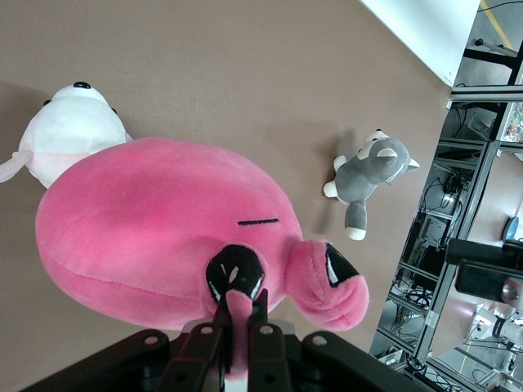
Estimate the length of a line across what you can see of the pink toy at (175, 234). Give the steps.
Real span ~ 14.6 cm
Opposite edges: (36, 233), (301, 235)
Span in the image = sqrt((301 - 36)**2 + (235 - 233)**2) = 265 px
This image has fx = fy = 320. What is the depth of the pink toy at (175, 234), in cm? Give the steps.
Distance from the camera = focal length * real span / span in the image = 320 * 14.6 / 265 = 17.6 cm
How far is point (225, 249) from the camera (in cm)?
15.7
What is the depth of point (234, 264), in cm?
15.0
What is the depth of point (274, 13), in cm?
59.5
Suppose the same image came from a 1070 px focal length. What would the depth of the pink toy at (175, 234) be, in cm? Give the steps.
Distance from the camera = focal length * real span / span in the image = 1070 * 14.6 / 265 = 59.0 cm
